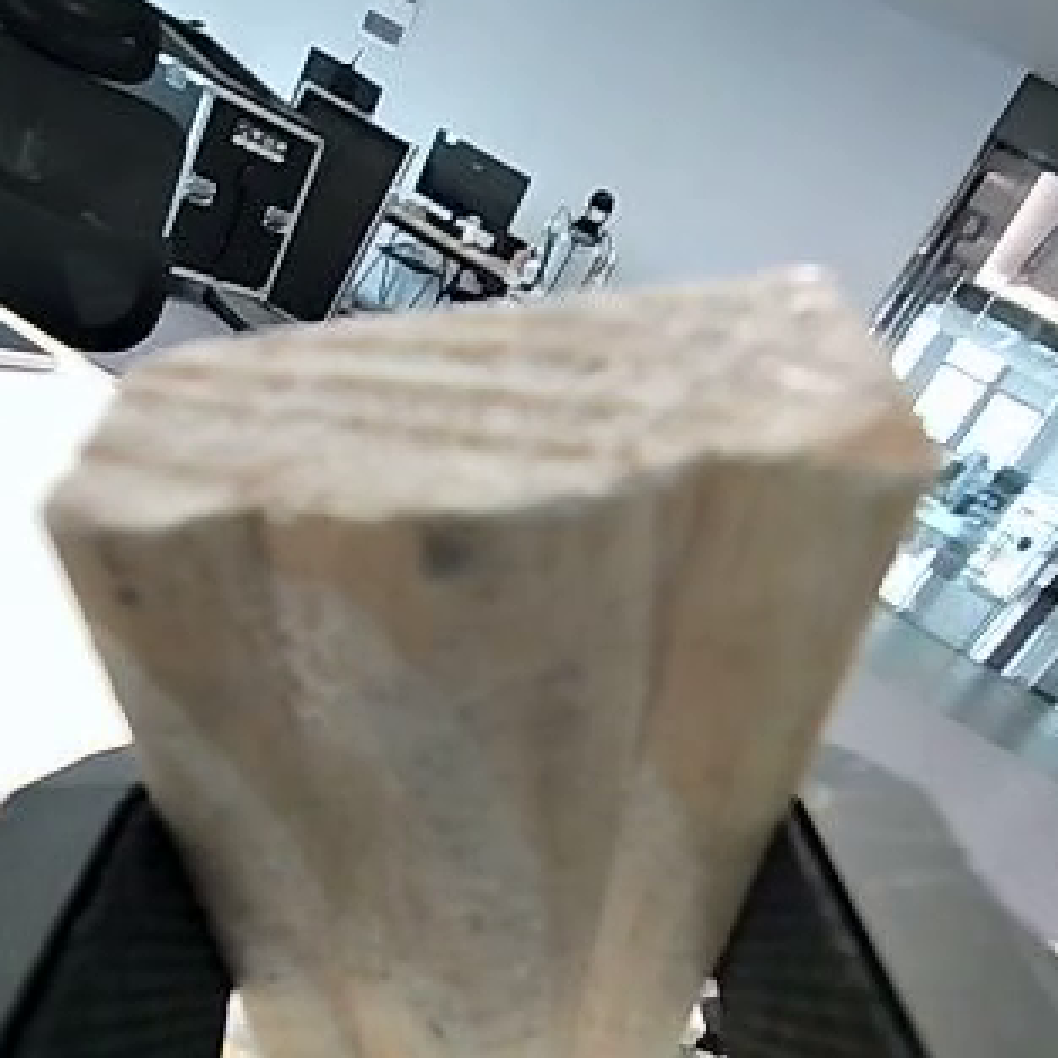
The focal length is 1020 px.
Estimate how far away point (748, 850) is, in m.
0.072
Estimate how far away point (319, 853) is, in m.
0.070
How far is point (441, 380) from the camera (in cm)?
6.1
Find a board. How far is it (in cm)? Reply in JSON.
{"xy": [474, 603], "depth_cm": 5.7}
